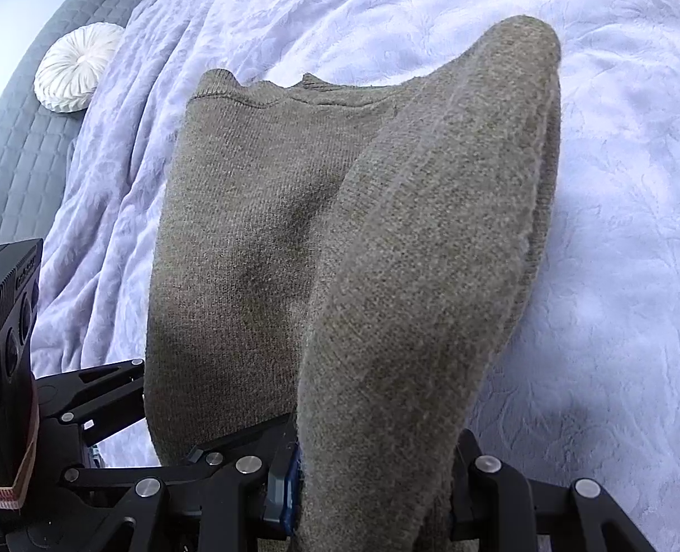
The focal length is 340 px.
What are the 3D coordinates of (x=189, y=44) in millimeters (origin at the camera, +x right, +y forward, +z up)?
(-329, 565, 504)

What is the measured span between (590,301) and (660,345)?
1.92 inches

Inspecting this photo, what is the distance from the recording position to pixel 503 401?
161 millimetres

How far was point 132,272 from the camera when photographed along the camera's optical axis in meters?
0.461

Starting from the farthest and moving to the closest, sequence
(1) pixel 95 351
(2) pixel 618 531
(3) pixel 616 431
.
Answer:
(1) pixel 95 351 > (3) pixel 616 431 > (2) pixel 618 531

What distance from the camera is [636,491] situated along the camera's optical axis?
0.331 feet

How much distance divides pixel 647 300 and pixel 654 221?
4.6cm

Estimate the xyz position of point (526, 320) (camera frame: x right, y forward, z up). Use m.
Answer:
(0.100, 0.165, -0.022)

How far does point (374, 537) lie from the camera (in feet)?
0.186

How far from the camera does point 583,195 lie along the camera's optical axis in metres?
0.158

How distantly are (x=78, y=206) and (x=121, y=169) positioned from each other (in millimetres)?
137

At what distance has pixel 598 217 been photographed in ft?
0.497

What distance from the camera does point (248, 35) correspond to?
0.415 metres

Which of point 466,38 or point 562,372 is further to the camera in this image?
point 466,38

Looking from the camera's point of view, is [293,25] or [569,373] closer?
[569,373]

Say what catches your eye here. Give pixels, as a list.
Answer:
- grey quilted headboard (17,155)
- olive-brown knitted sweater (262,211)
- round white cushion (76,66)

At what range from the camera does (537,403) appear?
151 mm

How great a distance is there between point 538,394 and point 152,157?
563 millimetres
